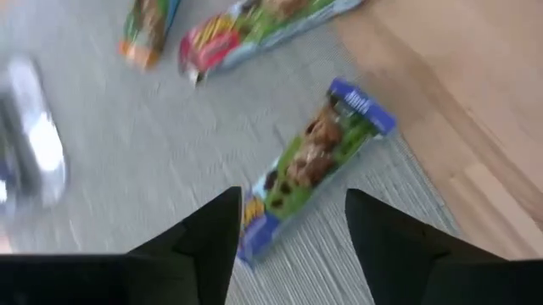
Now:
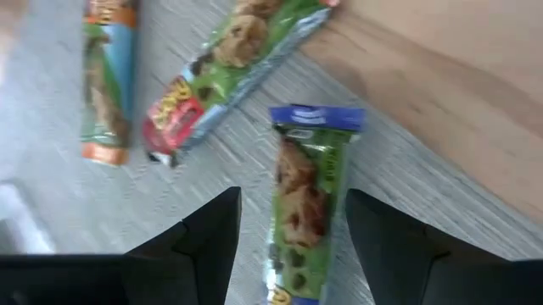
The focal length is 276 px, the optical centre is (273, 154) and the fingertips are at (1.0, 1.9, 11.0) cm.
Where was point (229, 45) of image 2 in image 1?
out of view
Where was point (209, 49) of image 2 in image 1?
out of view
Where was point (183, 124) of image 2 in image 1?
[218, 51]
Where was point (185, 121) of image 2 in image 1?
[220, 49]
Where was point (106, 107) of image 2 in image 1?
[153, 13]
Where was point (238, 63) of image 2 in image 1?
[282, 15]
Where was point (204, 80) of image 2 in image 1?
[249, 21]
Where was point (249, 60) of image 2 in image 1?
[291, 15]
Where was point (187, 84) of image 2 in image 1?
[233, 19]
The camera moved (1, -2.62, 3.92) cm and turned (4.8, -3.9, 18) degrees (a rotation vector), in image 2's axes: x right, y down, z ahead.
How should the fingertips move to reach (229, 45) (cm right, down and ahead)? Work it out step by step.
Same point in image 1: out of view, so can't triangulate
Depth by eye ≈ 14.8 cm
Right of the camera = (x − centre x) × depth ÷ focal length = (229 − 273) × 14.8 ÷ 276 = -2.4 cm
Down from the camera = (y − centre y) × depth ÷ focal length = (45 − 154) × 14.8 ÷ 276 = -5.8 cm
From the fingertips = (right, down, depth) − fingertips = (-2.4, -5.8, 14.8) − (1.0, 1.9, 11.0) = (-3.4, -7.7, 3.8) cm
Between the fingers? no
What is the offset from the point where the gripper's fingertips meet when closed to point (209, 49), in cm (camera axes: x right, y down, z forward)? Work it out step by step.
Same point in image 1: out of view, so can't triangulate
Depth by eye ≈ 15.3 cm
Right of the camera = (x − centre x) × depth ÷ focal length = (209 − 273) × 15.3 ÷ 276 = -3.5 cm
Down from the camera = (y − centre y) × depth ÷ focal length = (49 − 154) × 15.3 ÷ 276 = -5.8 cm
From the fingertips = (right, down, depth) − fingertips = (-3.5, -5.8, 15.3) − (1.0, 1.9, 11.0) = (-4.5, -7.7, 4.3) cm
Between the fingers? no
